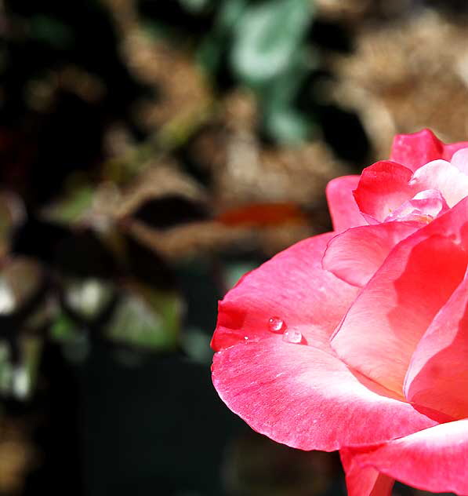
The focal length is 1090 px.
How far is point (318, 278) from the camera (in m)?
0.240
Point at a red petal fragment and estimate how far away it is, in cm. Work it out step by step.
Position in the image: (307, 397)
Edges: (212, 367), (434, 424)
Size in pixels = √((434 − 212)² + (424 − 367)²) = 229 px
Real size ≈ 4.5 cm
Distance from the camera = focal length × real size / size in pixels = 1090 × 4.5 / 229 = 21.4 cm
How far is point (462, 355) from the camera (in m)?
0.213
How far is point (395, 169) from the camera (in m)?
0.225
